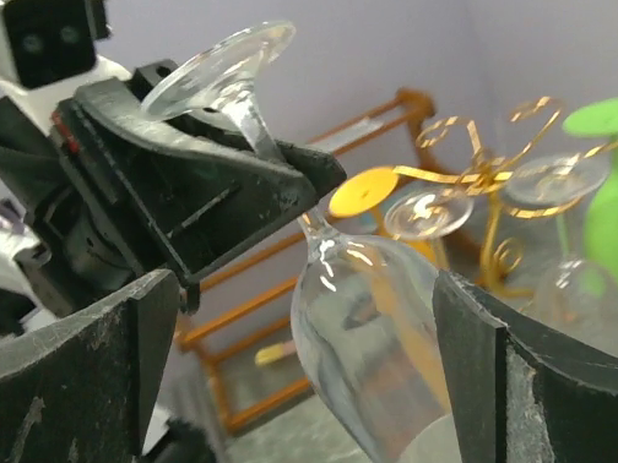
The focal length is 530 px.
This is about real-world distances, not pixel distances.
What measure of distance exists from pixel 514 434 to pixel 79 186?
0.216 meters

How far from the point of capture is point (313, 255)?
0.212 metres

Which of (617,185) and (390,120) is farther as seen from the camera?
(390,120)

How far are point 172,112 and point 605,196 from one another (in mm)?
397

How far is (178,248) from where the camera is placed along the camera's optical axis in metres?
0.235

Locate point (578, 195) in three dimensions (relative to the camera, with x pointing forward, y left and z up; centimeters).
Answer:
(35.6, -18.4, 2.5)

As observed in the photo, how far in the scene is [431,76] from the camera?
943mm

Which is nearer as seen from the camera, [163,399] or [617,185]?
[617,185]

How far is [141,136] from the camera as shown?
0.222m

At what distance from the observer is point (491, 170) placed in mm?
471

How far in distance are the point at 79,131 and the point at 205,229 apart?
0.227 feet

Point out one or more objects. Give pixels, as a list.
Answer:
- hanging clear glass [552,183]

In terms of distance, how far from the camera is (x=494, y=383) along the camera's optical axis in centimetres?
9.4

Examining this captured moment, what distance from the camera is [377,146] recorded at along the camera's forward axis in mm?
923

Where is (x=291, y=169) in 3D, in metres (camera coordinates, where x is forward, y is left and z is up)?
(0.196, 0.006, 0.023)

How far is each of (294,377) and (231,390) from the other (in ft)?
0.375

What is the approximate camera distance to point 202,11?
779mm

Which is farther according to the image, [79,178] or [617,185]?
[617,185]
